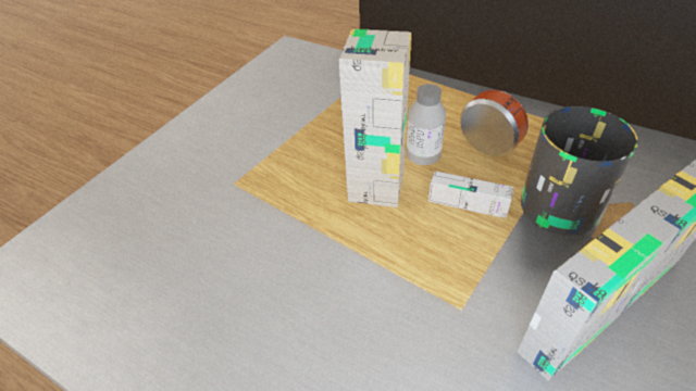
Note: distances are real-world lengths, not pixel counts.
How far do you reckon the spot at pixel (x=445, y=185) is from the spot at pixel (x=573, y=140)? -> 6.3 inches
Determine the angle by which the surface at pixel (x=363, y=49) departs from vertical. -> 90 deg
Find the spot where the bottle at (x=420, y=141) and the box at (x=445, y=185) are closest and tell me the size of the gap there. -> 1.8 inches
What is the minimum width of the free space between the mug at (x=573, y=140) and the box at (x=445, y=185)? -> 0.6 inches
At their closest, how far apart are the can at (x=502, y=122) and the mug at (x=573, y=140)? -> 0.8 inches
